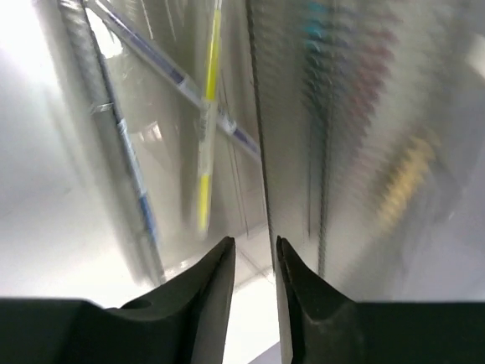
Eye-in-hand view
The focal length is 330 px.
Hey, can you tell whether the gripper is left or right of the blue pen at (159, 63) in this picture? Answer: right
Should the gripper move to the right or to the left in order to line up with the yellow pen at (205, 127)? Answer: left
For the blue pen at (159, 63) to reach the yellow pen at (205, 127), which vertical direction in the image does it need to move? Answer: down
